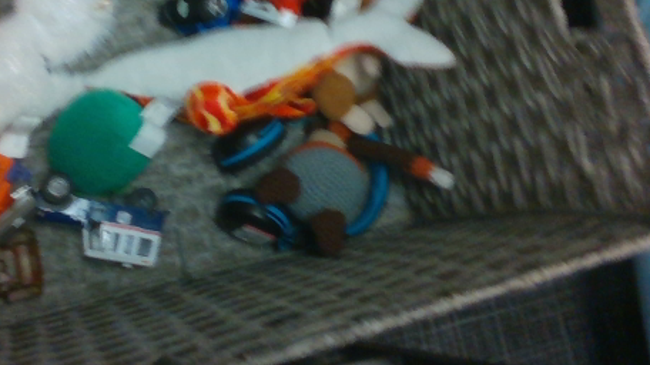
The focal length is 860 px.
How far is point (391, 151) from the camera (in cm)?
92.8
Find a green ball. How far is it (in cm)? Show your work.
Location: (93, 134)
Endpoints: (89, 92), (103, 194)
Apparent size = √((103 - 89)² + (194 - 92)²) = 103 px
Real size ≈ 10.5 cm
Depth = focal length × real size / apparent size = 860 × 10.5 / 103 = 87.7 cm
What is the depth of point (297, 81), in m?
0.889
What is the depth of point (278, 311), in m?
0.649
